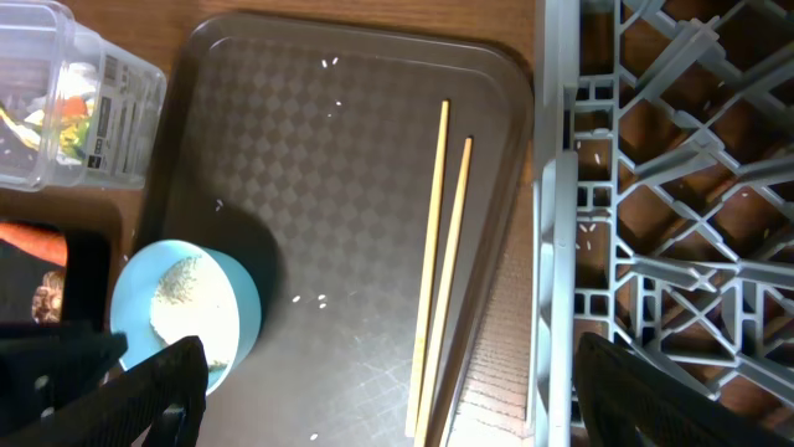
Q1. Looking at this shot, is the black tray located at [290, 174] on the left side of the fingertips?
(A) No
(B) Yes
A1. B

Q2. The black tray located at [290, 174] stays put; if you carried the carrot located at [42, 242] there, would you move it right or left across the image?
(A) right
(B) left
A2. A

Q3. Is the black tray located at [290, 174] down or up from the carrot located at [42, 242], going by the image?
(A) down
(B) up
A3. B

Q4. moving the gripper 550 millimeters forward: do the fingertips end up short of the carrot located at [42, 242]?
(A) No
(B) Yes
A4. A

